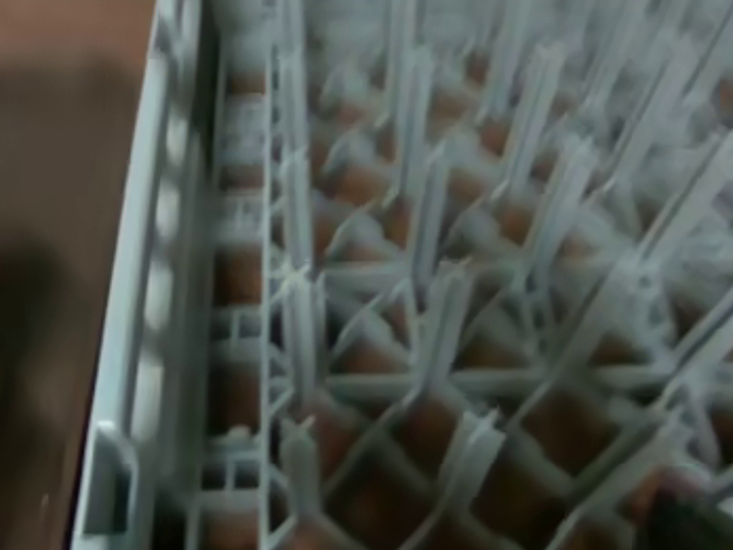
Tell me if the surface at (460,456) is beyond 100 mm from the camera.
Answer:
yep
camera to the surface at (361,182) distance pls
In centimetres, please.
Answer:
36.1 cm
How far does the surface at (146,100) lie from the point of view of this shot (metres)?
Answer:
0.256 m
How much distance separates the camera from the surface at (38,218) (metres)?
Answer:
0.342 m
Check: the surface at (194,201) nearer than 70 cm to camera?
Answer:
yep
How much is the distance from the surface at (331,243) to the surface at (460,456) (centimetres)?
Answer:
14.4 cm
